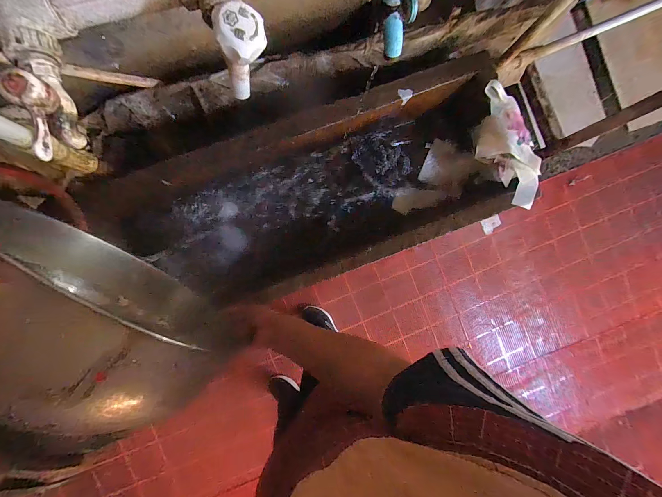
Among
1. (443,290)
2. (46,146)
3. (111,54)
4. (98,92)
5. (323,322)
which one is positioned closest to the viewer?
(46,146)

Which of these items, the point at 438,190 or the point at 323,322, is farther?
the point at 323,322

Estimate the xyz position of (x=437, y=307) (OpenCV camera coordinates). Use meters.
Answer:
(0.499, 0.276, 1.318)

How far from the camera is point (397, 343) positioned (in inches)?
50.36

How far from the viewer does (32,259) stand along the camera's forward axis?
374 millimetres

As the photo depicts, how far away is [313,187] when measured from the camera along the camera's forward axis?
0.769 metres

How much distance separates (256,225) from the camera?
2.527 ft

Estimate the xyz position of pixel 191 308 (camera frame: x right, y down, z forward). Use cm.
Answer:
(-24.5, 10.6, 49.1)

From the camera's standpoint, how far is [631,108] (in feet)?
2.279

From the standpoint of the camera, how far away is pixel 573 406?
1.522 m

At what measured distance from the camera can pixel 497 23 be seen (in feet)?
2.269

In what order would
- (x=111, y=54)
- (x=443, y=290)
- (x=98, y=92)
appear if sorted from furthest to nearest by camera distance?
(x=443, y=290) > (x=98, y=92) > (x=111, y=54)

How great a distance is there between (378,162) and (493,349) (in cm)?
117.1

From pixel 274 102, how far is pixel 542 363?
170.2cm

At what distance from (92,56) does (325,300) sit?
105.1 centimetres

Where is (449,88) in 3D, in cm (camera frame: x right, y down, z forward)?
(29.6, -40.0, 70.4)

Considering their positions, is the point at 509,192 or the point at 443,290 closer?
the point at 509,192

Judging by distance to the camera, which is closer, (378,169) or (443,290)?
(378,169)

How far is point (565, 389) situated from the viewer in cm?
148.7

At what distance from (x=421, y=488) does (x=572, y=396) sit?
1954mm

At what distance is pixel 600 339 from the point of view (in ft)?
4.910

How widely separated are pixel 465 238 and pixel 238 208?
40.81 inches

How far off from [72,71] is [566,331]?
2.127m
